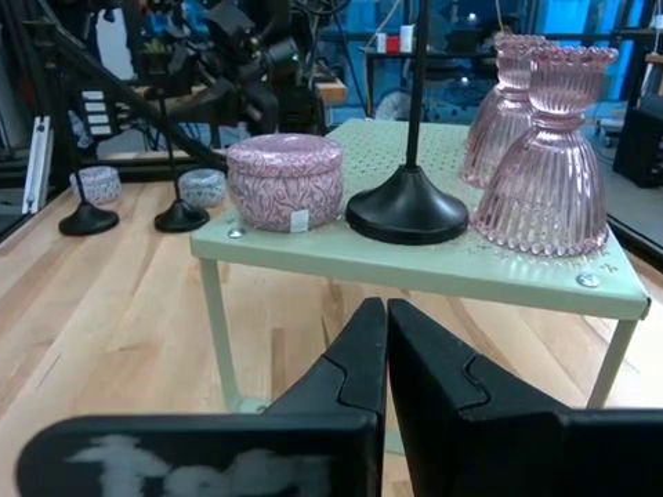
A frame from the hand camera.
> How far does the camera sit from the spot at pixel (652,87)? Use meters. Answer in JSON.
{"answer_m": 3.305}
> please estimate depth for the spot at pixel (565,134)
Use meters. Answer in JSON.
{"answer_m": 0.208}
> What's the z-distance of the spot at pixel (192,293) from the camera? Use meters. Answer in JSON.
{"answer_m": 0.441}
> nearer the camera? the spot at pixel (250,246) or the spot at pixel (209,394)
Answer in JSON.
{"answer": "spot at pixel (250,246)"}
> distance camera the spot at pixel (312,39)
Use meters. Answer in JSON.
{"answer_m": 0.622}
